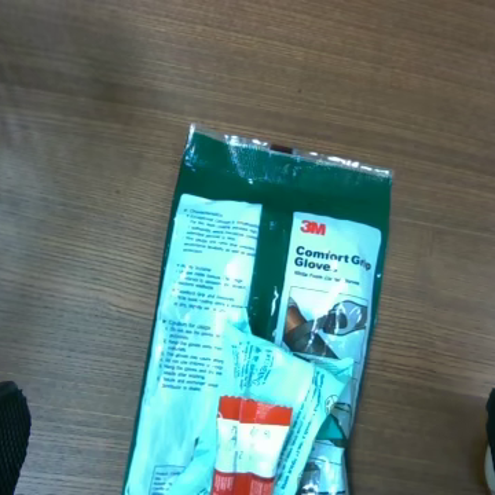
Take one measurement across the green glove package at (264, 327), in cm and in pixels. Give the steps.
Real size ~ 12.5 cm
Edge pixels: (157, 310), (366, 345)
Size in the image = sqrt((366 - 157)**2 + (345 - 310)**2) = 212 px
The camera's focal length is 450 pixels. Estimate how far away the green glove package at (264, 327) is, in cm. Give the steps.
Distance = focal length * real size / size in the image = 450 * 12.5 / 212 = 26.5 cm
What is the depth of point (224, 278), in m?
0.264
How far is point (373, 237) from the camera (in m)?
0.285
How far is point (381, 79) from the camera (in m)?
0.318
